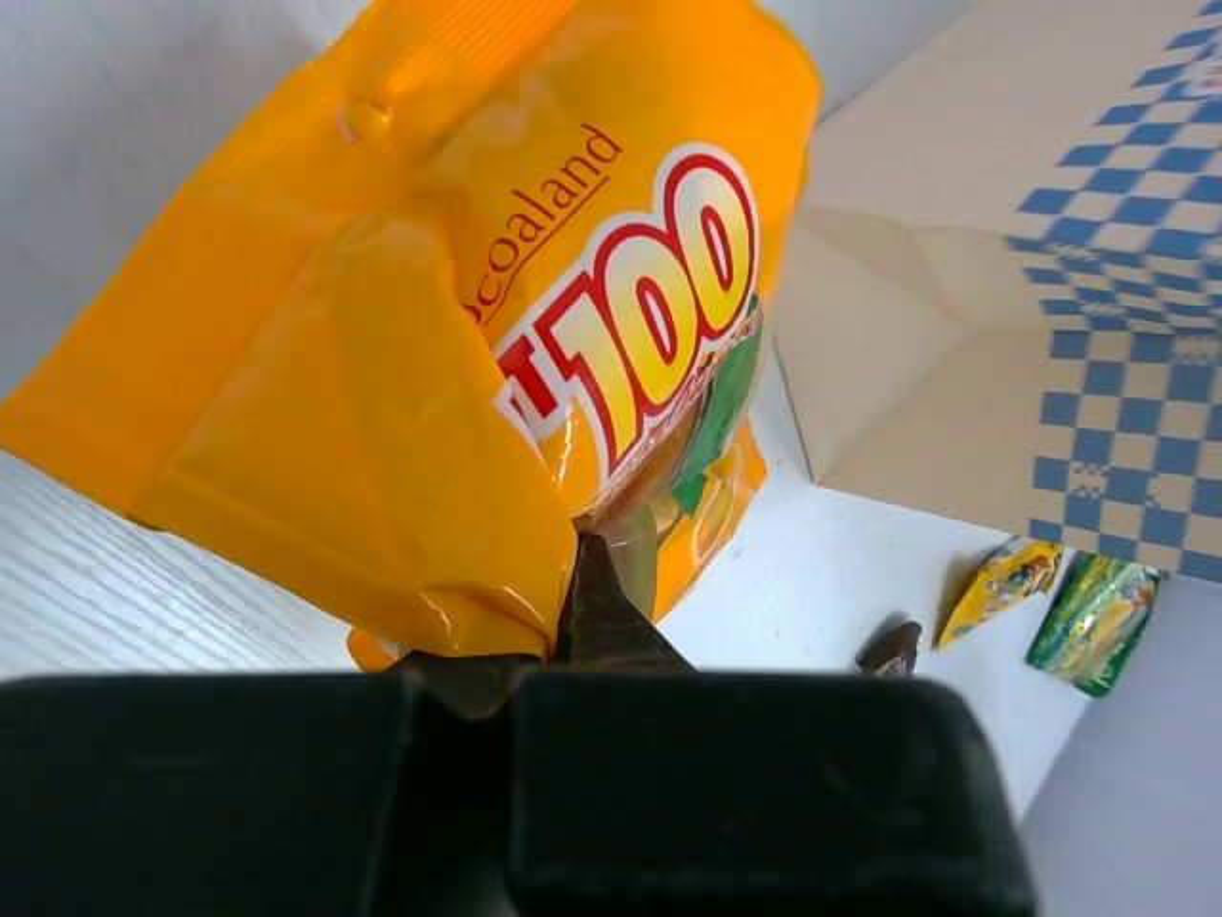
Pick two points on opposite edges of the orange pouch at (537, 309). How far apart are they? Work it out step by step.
Actual size: about 10.3 cm
Opposite edges: (219, 149), (739, 411)
Size in pixels = sqrt((739 - 219)^2 + (411 - 149)^2) = 582 px
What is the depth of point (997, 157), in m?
0.237
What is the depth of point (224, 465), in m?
0.094
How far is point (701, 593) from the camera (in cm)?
32.9
